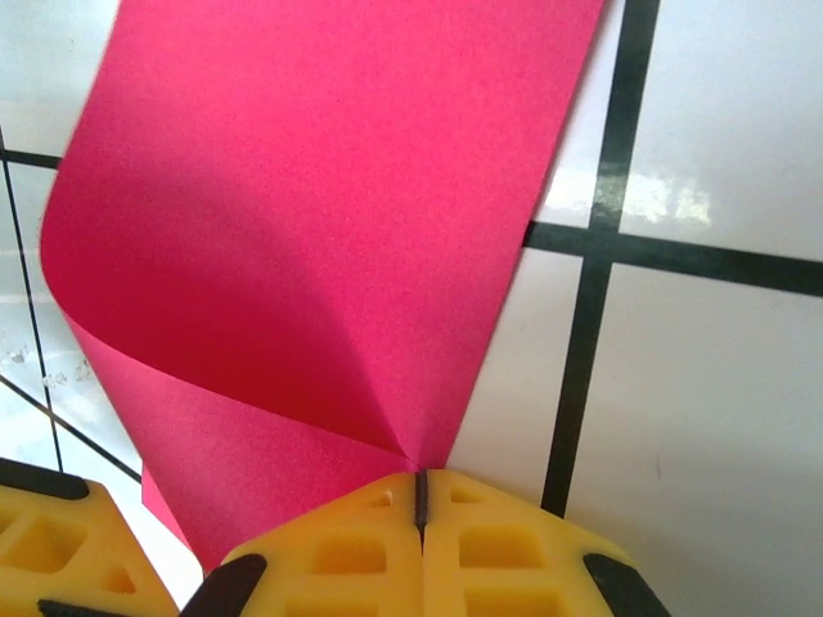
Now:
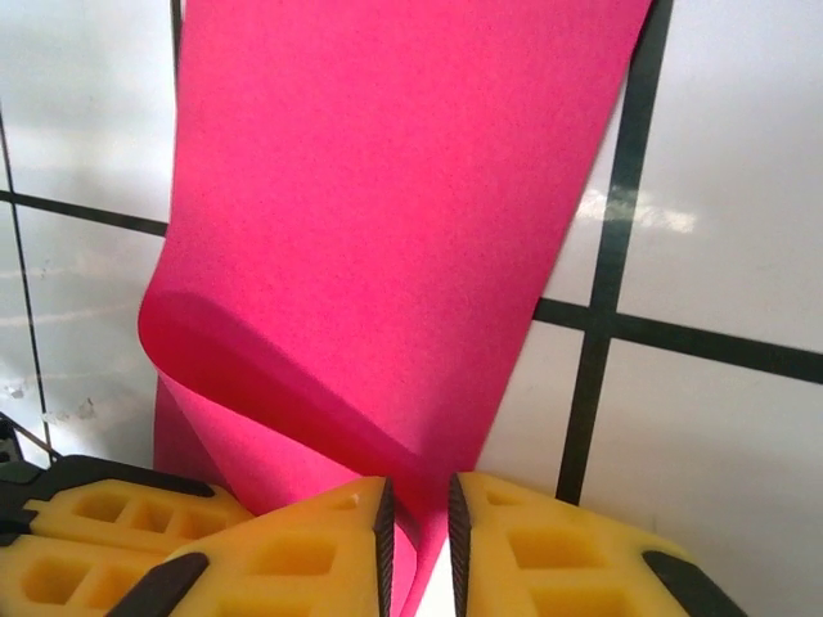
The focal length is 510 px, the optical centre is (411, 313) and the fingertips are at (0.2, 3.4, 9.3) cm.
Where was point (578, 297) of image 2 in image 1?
[575, 217]
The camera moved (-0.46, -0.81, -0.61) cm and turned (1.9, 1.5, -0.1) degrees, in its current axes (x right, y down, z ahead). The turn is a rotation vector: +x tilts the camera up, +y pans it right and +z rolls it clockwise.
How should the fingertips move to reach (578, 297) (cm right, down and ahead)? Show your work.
Same point in image 1: (575, 217)
Lens distortion: small
Corrected for the turn = (575, 217) rotated by (-1.9, -1.5, 0.1) degrees = (560, 235)
Shift in y = 235 - 297 = -62 px
Pixels from centre = 235 - 313 = -78 px
Depth = (focal length * move down - pixels from centre * move ahead) / shift = (510 * (-0.81) - (-78) * (-0.61)) / (-62) = (-413.1 - 47.58) / (-62) = -460.68 / (-62) = 7.4 cm
Right of the camera = (x - centre x) * depth / focal length = (578 - 411) * 7.4 / 510 = 2.4 cm
Down from the camera = (y - centre y) * depth / focal length = (297 - 313) * 7.4 / 510 = -0.2 cm
From the fingertips = (right, down, depth) - fingertips = (2.4, -0.2, 7.4) - (0.2, 3.4, 9.3) = (2.2, -3.6, -1.9) cm
Would the fingertips close on that exact spot? no
